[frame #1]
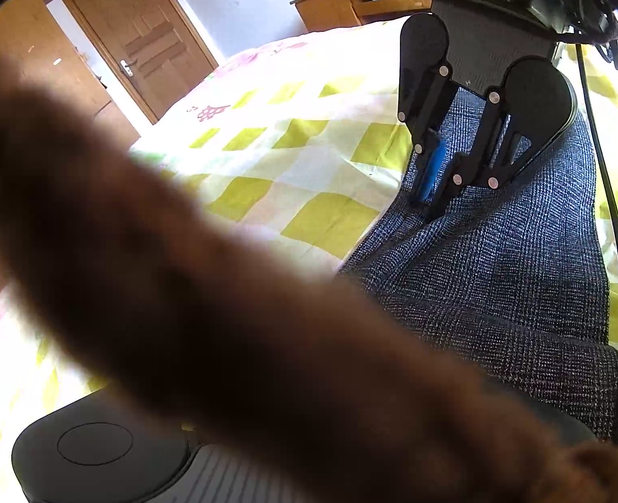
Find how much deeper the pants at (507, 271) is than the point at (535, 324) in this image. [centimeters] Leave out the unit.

2.5

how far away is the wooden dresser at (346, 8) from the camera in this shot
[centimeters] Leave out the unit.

110.0

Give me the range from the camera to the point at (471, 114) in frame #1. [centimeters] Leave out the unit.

23.2

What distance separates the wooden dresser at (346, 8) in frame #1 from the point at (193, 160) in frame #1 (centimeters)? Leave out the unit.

128.3

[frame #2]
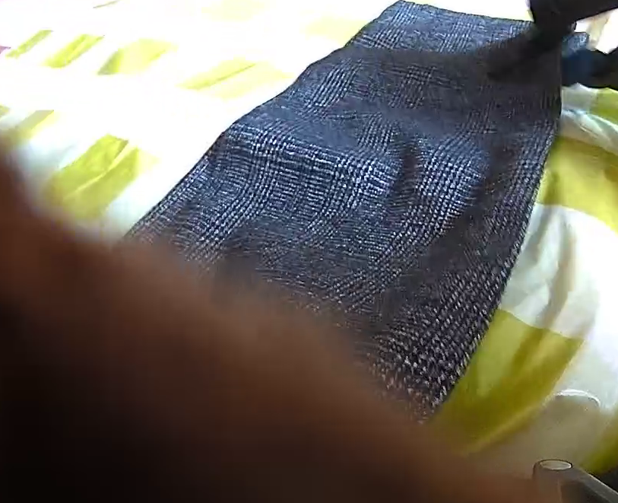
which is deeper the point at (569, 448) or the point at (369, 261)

point at (369, 261)

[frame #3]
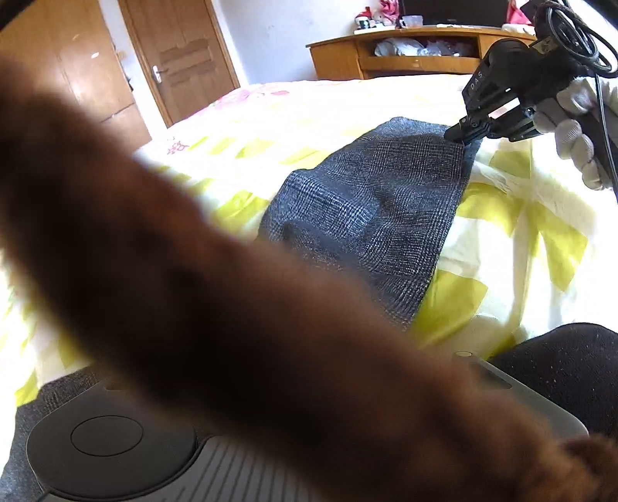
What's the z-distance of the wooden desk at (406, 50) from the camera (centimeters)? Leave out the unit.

95.7

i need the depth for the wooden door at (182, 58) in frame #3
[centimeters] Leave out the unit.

210.5

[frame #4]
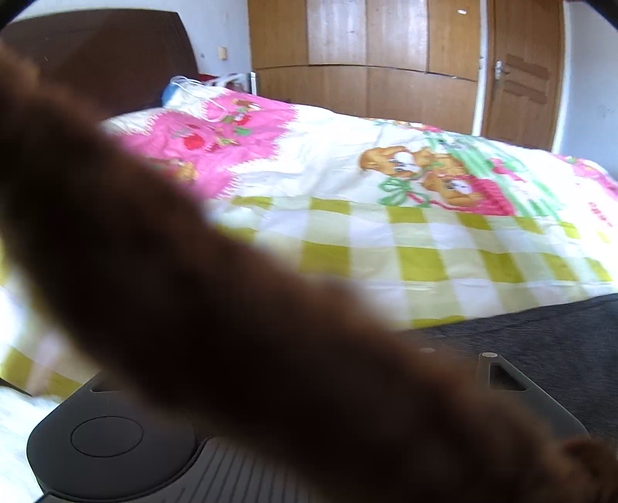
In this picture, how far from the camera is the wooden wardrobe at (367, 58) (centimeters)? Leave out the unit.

162.4

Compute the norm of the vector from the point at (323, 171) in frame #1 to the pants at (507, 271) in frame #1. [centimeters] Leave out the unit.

17.5

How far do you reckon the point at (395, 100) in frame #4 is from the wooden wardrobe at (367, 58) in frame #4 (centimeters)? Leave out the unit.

36.8

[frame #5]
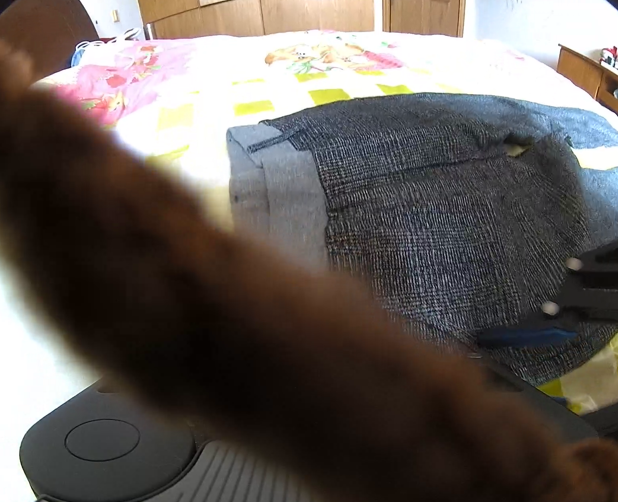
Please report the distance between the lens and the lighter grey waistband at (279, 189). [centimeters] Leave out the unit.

23.0

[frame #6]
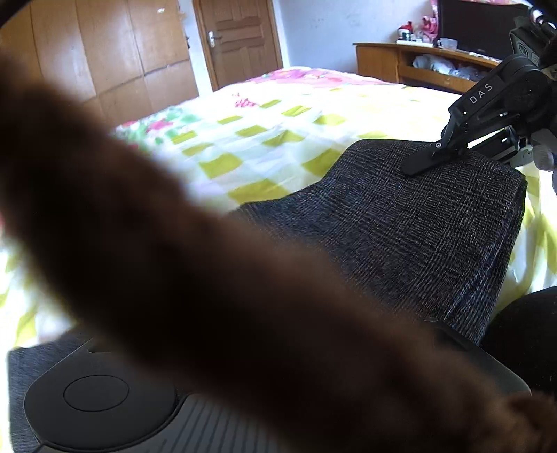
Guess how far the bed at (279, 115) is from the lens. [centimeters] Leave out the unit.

51.0

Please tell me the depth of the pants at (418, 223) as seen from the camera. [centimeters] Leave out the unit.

15.9

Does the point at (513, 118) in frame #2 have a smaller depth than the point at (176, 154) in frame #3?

yes

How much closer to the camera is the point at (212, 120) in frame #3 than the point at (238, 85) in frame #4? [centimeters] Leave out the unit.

55.6

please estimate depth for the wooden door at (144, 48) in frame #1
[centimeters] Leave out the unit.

199.6

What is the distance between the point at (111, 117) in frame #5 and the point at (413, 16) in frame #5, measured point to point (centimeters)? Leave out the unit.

297.6

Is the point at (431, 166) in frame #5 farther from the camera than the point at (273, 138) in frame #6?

no

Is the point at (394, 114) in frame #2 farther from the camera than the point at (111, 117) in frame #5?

no

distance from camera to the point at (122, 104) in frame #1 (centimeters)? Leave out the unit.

205.5

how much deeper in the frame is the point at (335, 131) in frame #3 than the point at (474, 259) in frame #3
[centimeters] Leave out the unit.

22.3

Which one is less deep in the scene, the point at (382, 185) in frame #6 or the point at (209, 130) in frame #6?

point at (382, 185) in frame #6

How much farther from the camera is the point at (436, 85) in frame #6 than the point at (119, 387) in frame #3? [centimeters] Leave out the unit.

91.9

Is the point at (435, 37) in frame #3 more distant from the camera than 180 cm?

no

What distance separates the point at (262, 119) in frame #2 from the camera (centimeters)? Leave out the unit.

28.5

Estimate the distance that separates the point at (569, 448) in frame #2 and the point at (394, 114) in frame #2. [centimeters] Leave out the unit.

18.8

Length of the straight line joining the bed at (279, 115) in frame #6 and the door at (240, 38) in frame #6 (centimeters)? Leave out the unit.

267.7

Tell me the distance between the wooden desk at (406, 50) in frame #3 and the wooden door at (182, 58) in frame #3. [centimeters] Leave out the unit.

233.1

